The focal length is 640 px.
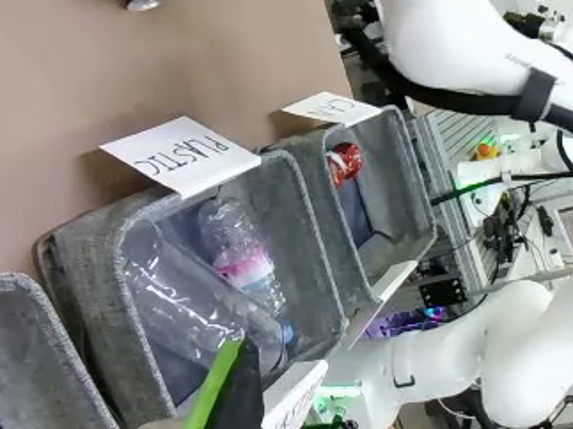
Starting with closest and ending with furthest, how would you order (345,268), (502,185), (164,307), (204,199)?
(164,307) → (204,199) → (345,268) → (502,185)

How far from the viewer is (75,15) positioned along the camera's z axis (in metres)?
0.587

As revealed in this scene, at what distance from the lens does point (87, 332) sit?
496mm

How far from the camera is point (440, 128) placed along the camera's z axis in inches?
83.93

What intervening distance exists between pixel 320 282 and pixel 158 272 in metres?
0.200

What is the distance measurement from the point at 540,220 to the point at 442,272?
0.673 metres

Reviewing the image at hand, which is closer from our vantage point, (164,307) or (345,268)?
(164,307)

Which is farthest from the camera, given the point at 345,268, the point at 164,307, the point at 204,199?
the point at 345,268

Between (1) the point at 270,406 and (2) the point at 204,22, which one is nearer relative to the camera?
(1) the point at 270,406

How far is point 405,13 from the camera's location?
0.511 metres

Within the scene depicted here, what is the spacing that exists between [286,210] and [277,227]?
0.023m

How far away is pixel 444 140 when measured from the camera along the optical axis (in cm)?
214.5

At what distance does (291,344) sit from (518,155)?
68.93 inches

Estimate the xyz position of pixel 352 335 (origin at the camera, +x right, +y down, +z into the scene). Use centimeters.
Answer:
(7.9, 15.0, 78.0)

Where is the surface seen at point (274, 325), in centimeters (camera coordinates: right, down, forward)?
(-1.5, 11.8, 68.3)

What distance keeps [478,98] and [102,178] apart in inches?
13.53

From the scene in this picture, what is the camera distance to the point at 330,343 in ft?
2.272

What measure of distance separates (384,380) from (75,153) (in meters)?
0.616

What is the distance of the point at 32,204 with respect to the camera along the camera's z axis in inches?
20.15

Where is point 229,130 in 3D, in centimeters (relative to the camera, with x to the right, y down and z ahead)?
(-6.9, -10.0, 76.7)

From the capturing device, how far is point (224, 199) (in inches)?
26.00

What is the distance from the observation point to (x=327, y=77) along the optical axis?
1019mm
